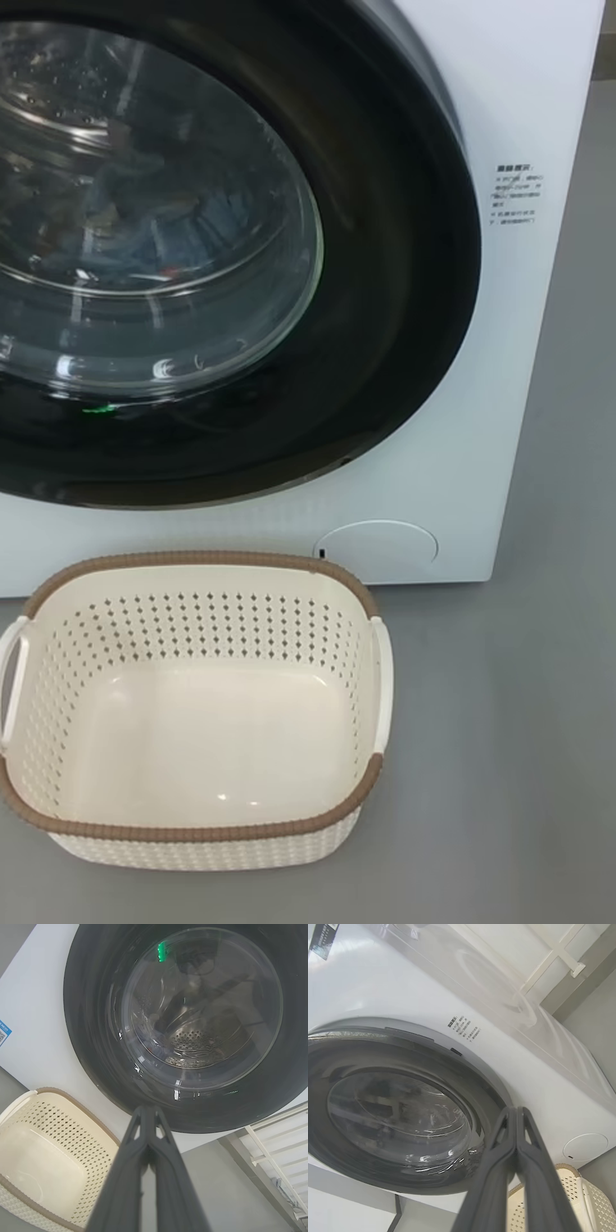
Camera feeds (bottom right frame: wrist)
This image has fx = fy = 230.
Between pixel column 468, row 1154 and pixel column 408, row 1067, the greater distance from the camera belongs to pixel column 468, row 1154.
Comparing how far pixel column 614, row 1159 and pixel column 445, row 1015 are from the camera, the nearer is pixel column 445, row 1015.
The Euclidean distance from pixel column 445, row 1015 to pixel column 468, row 1154 measures 34 centimeters.
Pixel column 330, row 1024 appears at a camera distance of 42 centimeters.
The camera depth at pixel column 518, row 1019 is 48 centimeters.
Going straight from pixel column 330, row 1024 to pixel column 614, row 1159 covers 65 centimeters.
